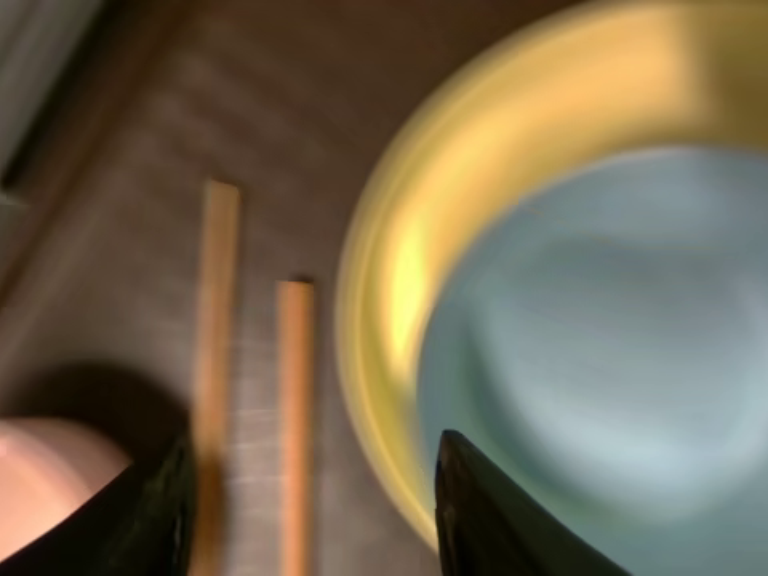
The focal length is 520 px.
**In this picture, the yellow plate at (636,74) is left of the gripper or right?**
right

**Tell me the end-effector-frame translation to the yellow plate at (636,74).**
Right 10.0 cm; up 6.5 cm; forward 9.9 cm.

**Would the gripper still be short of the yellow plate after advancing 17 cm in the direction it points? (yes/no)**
No.

